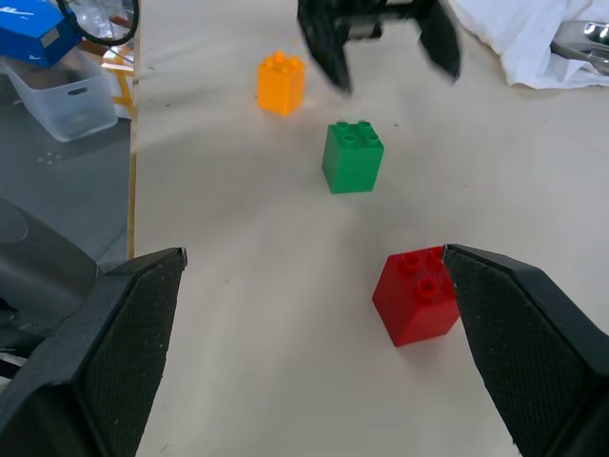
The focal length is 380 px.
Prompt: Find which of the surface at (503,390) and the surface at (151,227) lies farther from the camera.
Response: The surface at (151,227).

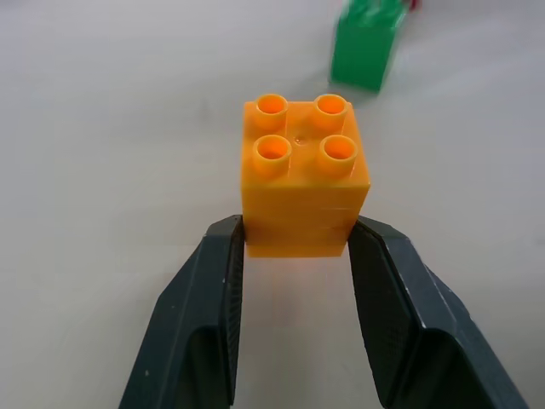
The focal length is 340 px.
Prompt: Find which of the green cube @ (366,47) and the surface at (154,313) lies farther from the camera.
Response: The green cube @ (366,47).

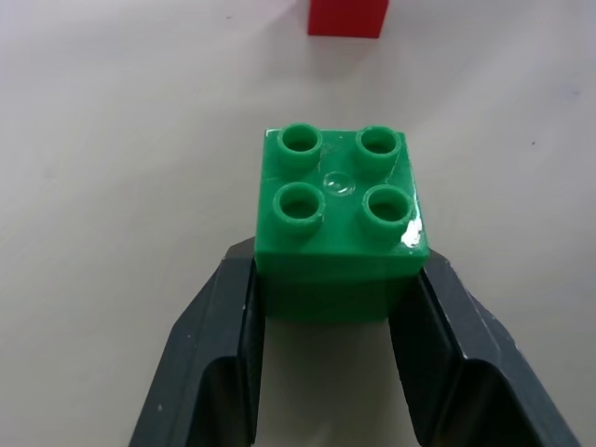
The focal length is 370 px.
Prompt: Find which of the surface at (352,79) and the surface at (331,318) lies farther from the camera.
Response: The surface at (352,79).

